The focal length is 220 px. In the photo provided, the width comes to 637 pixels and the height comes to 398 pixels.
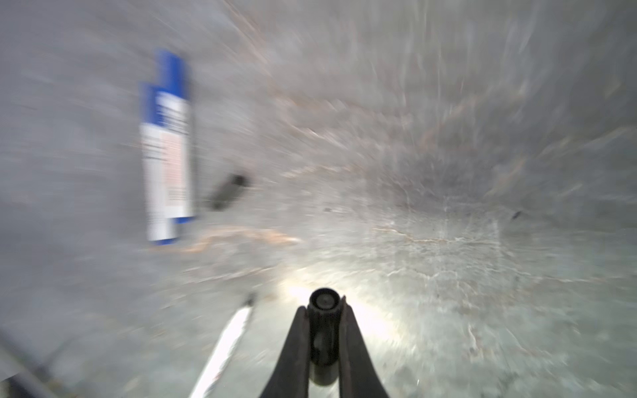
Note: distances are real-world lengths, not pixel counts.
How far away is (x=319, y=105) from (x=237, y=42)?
92mm

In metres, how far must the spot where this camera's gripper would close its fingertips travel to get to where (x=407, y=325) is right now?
0.095

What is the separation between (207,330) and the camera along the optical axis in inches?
8.52

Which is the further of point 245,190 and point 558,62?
point 245,190

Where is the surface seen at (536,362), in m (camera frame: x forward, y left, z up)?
(0.134, -0.128, -0.096)

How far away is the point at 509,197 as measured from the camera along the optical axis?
0.134 meters

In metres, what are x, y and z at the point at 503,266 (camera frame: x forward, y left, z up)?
(0.137, -0.110, -0.043)

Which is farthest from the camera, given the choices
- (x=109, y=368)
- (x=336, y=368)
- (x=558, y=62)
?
(x=109, y=368)

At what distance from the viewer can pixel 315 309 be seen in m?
0.080

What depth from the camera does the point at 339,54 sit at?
161mm

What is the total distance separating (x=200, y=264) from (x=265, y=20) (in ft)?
0.689

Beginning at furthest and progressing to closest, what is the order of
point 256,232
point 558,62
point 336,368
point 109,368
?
1. point 109,368
2. point 256,232
3. point 558,62
4. point 336,368

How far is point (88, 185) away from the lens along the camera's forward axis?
0.265m

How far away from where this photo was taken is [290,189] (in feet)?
0.589

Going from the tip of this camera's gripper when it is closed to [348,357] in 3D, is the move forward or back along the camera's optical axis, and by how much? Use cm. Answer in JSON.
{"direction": "back", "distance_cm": 3.0}

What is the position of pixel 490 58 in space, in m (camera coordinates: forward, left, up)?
(0.133, -0.100, 0.074)

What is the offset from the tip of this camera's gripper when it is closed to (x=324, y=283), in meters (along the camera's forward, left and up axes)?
(0.080, -0.003, -0.017)

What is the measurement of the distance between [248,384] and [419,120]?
0.253 m

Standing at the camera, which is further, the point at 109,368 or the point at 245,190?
the point at 109,368

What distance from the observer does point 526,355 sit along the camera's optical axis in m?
0.135

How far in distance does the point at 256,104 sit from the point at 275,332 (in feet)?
0.594

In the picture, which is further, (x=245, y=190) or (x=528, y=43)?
(x=245, y=190)

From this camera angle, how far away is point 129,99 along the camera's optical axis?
0.768ft

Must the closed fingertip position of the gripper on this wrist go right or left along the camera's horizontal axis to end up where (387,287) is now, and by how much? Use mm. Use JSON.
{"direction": "right", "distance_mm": 47}

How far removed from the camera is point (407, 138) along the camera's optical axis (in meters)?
0.150

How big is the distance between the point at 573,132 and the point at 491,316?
0.110 m

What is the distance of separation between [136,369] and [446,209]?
361mm
